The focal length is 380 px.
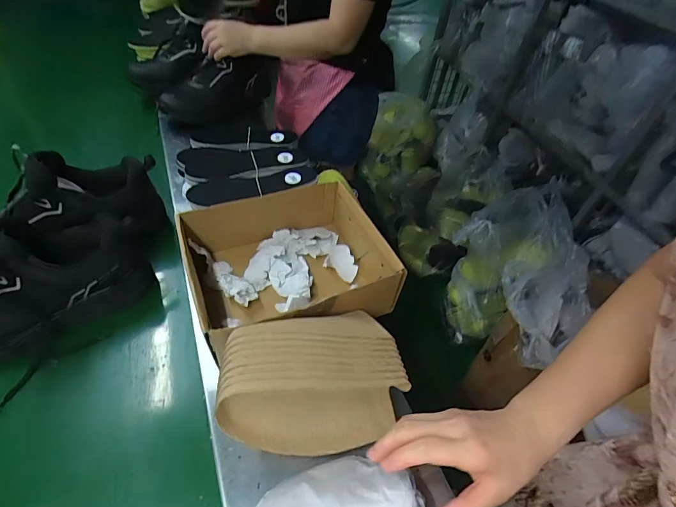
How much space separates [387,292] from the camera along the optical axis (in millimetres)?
524

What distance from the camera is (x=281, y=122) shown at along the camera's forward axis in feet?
3.517

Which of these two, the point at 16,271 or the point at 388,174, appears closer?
the point at 16,271

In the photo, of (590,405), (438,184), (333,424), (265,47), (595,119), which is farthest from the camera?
(438,184)

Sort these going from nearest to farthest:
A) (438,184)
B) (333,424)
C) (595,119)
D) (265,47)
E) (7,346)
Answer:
(333,424), (7,346), (265,47), (595,119), (438,184)

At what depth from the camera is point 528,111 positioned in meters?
1.324

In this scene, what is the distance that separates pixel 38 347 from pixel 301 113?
77.2 centimetres

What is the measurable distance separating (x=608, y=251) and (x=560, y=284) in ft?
1.161

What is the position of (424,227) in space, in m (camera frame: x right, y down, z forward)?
(0.345, -0.103, 1.522)

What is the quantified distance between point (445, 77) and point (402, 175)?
516 mm

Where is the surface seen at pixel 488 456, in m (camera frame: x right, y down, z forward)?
(0.121, 0.163, 0.306)

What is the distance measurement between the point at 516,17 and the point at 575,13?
0.178 metres

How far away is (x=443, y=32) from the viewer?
1565 mm

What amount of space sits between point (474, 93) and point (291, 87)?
77.9 cm

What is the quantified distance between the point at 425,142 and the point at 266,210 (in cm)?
131.4

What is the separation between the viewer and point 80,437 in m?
0.473

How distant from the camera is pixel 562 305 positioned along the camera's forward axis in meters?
0.975

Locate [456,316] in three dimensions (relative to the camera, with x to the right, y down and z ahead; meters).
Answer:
(0.401, 0.213, 1.294)

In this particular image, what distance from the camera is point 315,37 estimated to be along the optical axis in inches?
30.48

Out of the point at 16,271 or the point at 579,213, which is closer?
the point at 16,271

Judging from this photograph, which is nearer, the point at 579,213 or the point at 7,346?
the point at 7,346

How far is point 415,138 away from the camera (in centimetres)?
172.0

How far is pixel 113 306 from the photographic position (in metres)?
0.550
